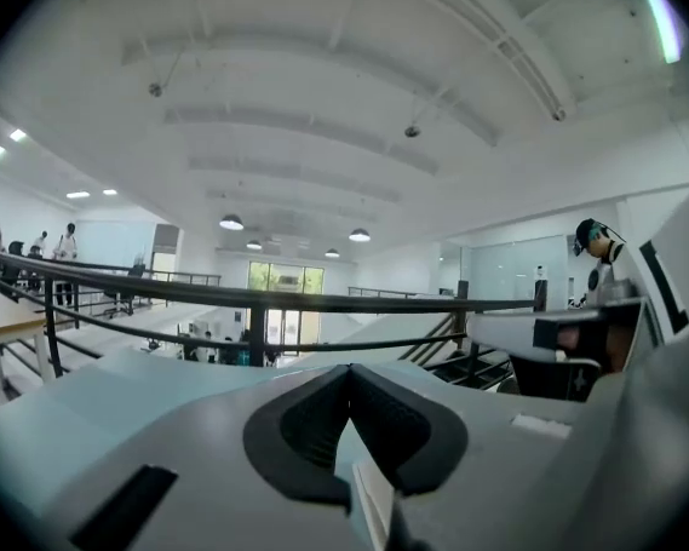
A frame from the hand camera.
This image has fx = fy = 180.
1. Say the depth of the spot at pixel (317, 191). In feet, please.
Estimated at 16.6 ft.
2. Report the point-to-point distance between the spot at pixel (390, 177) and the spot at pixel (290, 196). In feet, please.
Roughly 10.1 ft.
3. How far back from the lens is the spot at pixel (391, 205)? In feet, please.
I'd estimate 17.7 ft.
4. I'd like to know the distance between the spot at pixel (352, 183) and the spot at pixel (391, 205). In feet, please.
It comes to 5.0 ft.
